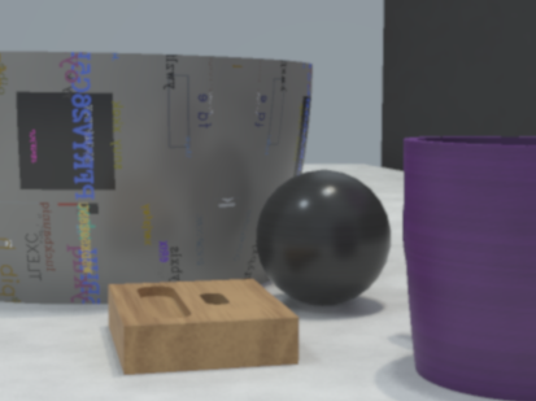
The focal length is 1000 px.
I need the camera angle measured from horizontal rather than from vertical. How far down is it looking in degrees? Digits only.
6
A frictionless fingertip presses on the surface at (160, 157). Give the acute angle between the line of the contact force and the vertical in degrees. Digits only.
83
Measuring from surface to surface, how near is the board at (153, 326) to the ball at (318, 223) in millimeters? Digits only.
15
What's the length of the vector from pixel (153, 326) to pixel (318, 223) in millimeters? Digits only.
117
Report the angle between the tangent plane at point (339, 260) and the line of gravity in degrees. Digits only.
12
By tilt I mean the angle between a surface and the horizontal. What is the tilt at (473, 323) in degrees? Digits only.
85
